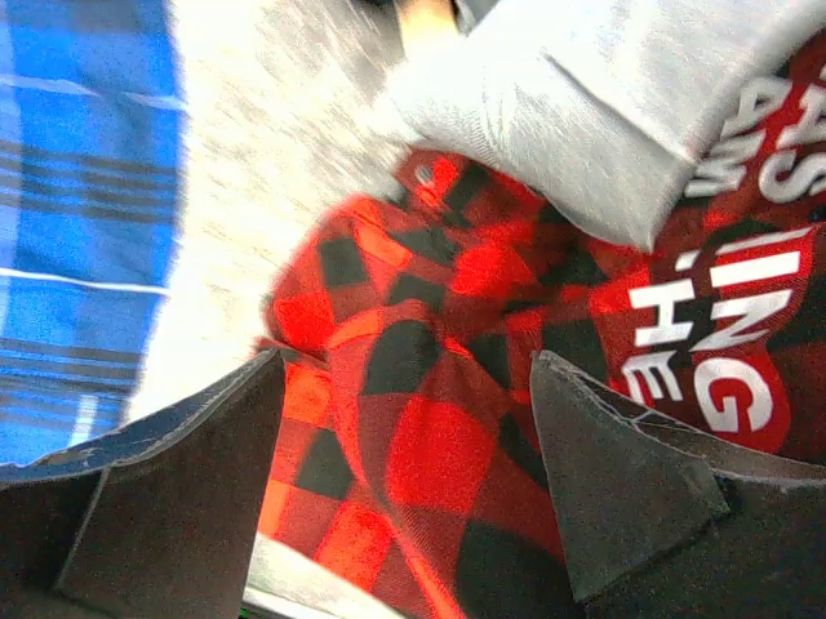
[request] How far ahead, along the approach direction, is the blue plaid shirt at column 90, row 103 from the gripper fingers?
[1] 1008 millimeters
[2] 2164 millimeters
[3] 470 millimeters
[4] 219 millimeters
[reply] 4
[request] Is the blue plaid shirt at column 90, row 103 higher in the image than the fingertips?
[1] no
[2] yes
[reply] 2
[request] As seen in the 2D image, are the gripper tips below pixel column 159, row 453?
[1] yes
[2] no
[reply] 2
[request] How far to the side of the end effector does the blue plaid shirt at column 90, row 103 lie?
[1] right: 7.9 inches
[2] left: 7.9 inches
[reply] 2
